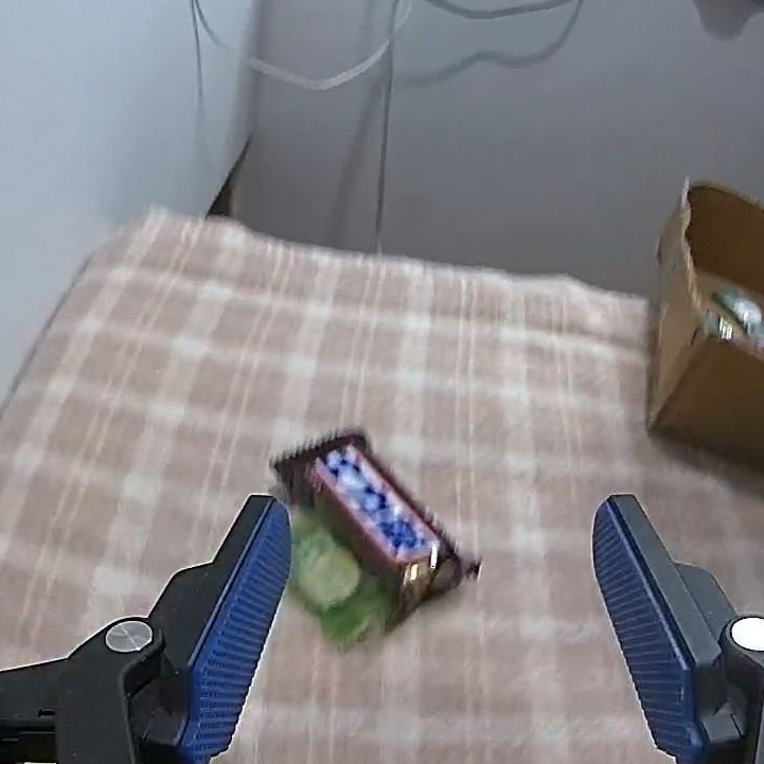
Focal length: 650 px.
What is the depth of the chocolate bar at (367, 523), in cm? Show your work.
Physical span ≈ 2.9 cm
Endpoints: (345, 544), (406, 490)
Apparent span = √((406 − 345)² + (544 − 490)²) = 81 px
Distance = focal length × physical span / apparent span = 650 × 2.9 / 81 = 23.3 cm
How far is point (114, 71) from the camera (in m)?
0.302
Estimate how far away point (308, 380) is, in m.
0.278
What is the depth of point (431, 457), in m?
0.262
